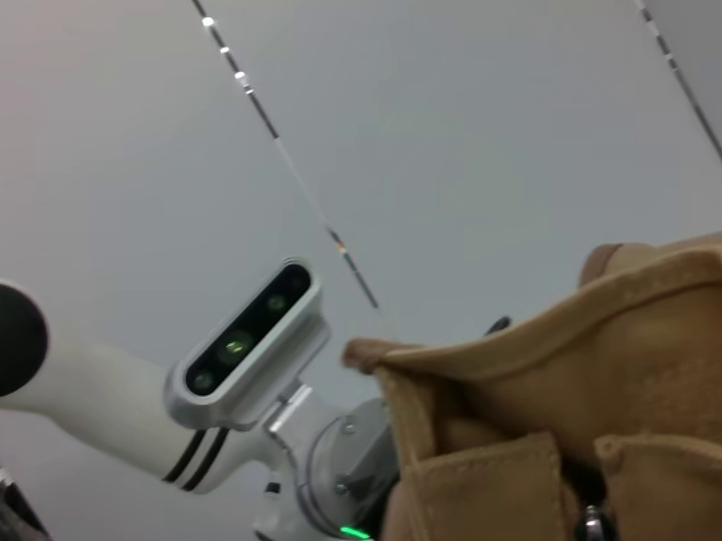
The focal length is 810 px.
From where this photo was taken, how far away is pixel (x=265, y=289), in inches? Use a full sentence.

The depth of pixel (x=265, y=289) is 15.5in.

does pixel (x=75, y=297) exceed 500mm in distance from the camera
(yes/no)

Yes.

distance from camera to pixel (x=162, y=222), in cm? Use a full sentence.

Measured from the camera, pixel (x=162, y=222) is 83.4cm away.

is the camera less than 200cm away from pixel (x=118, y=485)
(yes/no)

Yes.

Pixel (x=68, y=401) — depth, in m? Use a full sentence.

The camera is separated from pixel (x=68, y=401) by 0.453m.

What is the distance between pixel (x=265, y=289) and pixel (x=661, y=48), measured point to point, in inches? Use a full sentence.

Taking depth into account, pixel (x=265, y=289) and pixel (x=661, y=48) are 26.0in apart.

